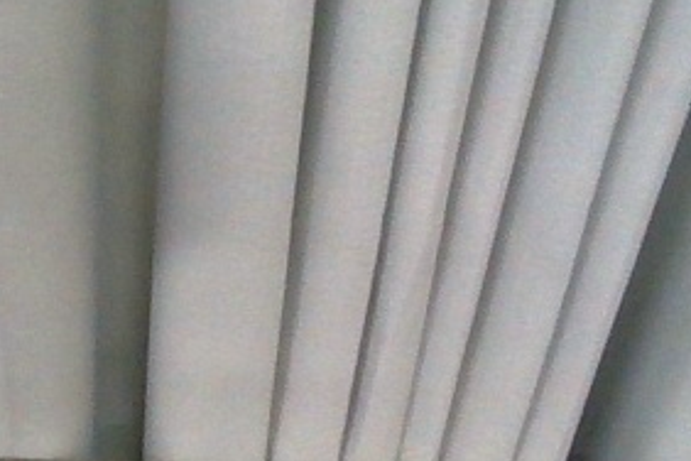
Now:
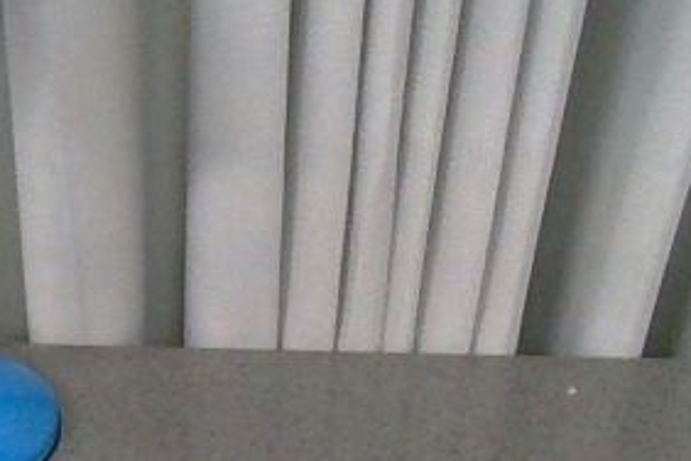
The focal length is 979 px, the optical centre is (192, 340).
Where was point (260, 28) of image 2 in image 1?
[269, 63]
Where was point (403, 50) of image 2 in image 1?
[461, 99]
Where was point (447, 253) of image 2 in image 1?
[491, 356]
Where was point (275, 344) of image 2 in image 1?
[263, 460]
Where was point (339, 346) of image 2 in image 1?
out of view
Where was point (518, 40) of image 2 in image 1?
[618, 93]
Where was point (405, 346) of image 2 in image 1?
out of view
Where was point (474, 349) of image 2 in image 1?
out of view
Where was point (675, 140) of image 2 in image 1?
out of view
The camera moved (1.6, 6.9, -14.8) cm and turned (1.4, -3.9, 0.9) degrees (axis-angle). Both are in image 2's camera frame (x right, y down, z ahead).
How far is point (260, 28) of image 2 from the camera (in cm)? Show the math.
Same point in image 1: (269, 63)
Lens distortion: small
Corrected for the turn = (269, 63) rotated by (-1.4, 3.9, -0.9) degrees = (332, 85)
Shift in x = 332 - 260 = 72 px
Pixels from centre = 332 - 192 = 140 px
Depth = (focal length × move right - pixels from centre × move ahead) / shift = (979 × 1.6 - 140 × (-14.8)) / 72 = (1566.4 - (-2072)) / 72 = 3638.4 / 72 = 50.5 cm
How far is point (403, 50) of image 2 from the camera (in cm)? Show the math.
Same point in image 1: (461, 99)
Lens distortion: small
Corrected for the turn = (461, 99) rotated by (-1.4, 3.9, -0.9) degrees = (529, 115)
Shift in x = 529 - 403 = 126 px
Pixels from centre = 529 - 192 = 337 px
Depth = (focal length × move right - pixels from centre × move ahead) / shift = (979 × 1.6 - 337 × (-14.8)) / 126 = (1566.4 - (-4987.6)) / 126 = 6554 / 126 = 52.0 cm
